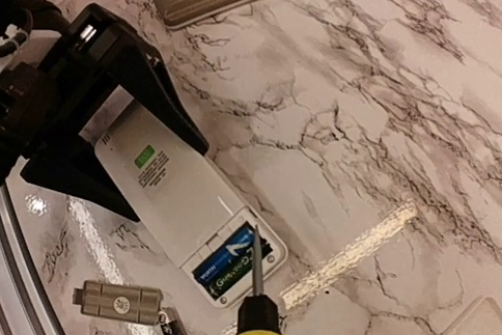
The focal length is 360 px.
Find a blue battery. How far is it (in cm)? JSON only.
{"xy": [240, 242], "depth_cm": 19.3}
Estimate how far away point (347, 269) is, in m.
0.215
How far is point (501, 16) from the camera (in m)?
0.281
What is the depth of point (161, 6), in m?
0.278
